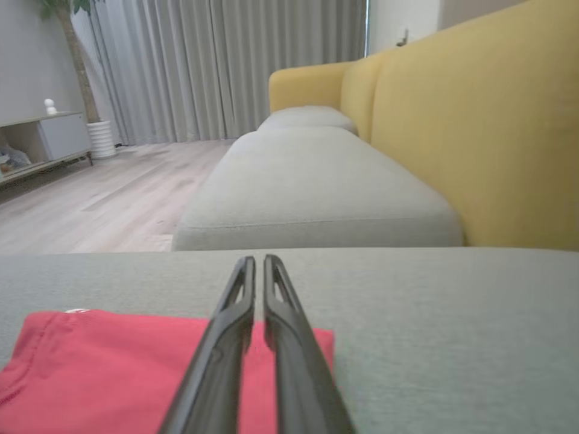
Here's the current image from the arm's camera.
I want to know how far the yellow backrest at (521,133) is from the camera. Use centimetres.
47.9 centimetres
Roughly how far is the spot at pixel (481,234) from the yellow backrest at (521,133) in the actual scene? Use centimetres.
17.5 centimetres
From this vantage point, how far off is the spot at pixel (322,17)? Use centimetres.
320.7 centimetres
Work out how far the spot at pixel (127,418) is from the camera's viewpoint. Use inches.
5.3 inches
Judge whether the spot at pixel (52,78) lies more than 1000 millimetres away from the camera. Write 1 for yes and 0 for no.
1
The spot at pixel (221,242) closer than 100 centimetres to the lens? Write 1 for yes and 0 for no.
1
